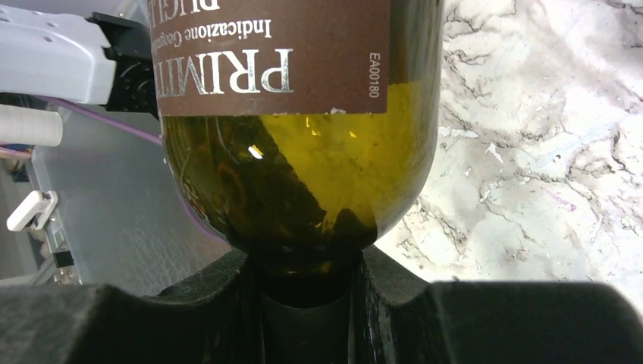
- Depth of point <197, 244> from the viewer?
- ~44.1 centimeters
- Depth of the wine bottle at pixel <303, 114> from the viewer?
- ~6.0 centimeters
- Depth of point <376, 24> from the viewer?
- ~6.0 centimeters
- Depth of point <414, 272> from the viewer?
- ~29.8 centimeters
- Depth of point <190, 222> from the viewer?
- ~44.9 centimeters
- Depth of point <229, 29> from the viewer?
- ~5.8 centimeters
